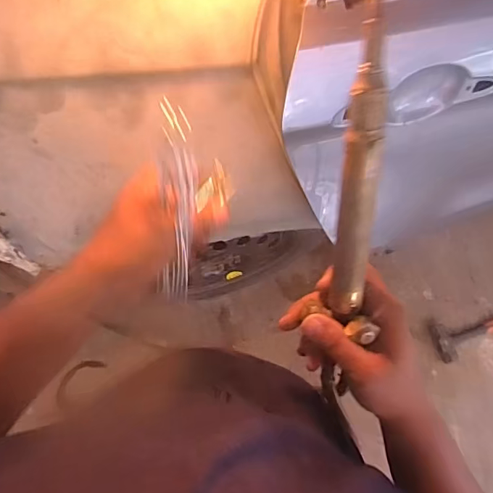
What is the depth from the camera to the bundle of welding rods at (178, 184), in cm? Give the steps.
Edge pixels: (178, 107), (179, 295)
Actual size parallel to the image plane ≈ 14.9 cm
Size in the image = sqrt((179 - 178)^2 + (295 - 107)^2) = 188 px
Focal length ≈ 460 px
Distance from the camera = focal length * actual size / size in the image = 460 * 14.9 / 188 = 36.5 cm
